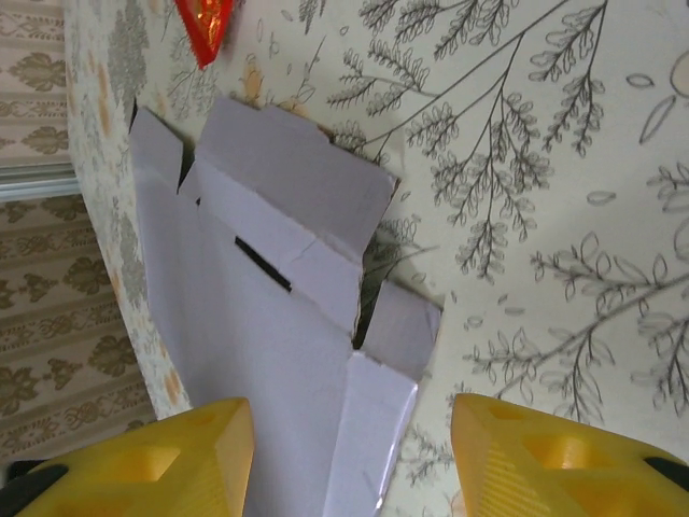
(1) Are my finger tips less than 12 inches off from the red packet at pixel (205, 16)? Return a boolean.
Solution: true
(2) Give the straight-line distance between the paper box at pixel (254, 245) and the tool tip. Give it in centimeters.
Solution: approximately 12.1 centimeters
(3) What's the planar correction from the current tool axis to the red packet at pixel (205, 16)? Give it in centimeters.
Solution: 6.4 centimeters left; 9.1 centimeters up
